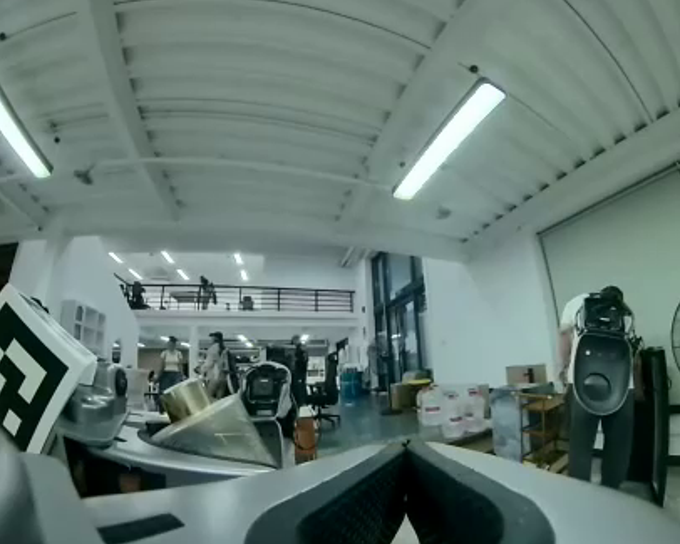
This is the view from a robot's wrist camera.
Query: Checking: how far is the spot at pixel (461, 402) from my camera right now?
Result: Roughly 249.0 centimetres
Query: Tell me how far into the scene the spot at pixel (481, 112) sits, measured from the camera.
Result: Roughly 126.2 centimetres
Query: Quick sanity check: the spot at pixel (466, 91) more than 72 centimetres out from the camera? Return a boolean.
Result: True
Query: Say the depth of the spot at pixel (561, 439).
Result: Roughly 148.7 centimetres
